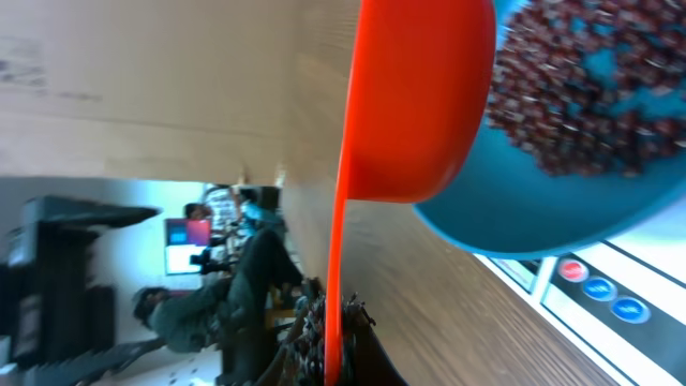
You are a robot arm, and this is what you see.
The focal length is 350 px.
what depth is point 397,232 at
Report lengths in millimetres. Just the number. 387
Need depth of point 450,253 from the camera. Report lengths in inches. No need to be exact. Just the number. 12
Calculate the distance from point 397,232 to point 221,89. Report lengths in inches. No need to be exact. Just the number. 26
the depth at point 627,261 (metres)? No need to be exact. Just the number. 0.15
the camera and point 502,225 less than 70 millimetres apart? no
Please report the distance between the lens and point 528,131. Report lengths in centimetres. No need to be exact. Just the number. 17
